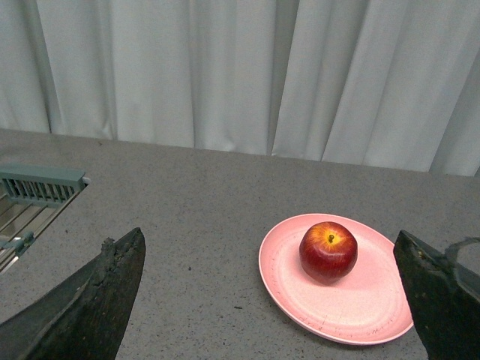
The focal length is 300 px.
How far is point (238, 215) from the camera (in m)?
0.556
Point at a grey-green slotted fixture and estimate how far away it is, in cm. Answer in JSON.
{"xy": [41, 184], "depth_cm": 64.5}
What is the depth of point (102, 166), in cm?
67.7
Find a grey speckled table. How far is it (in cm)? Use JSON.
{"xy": [196, 203], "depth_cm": 58.0}
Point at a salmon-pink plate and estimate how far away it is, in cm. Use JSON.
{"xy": [352, 307], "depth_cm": 39.9}
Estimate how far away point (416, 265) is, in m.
0.087
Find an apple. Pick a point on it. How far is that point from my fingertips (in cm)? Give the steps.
Where the fingertips would meet: pixel (269, 238), depth ≈ 10.2 cm
Apple: pixel (329, 251), depth ≈ 39.4 cm
Forward = object depth − fingertip depth = 39.4 − 10.2 = 29.2 cm
Right of the fingertips ≈ 10.9 cm
Down from the fingertips ≈ 7.0 cm
Distance = √(forward² + right² + down²) = √(29.2² + 10.9² + 7.0²) = 31.9 cm
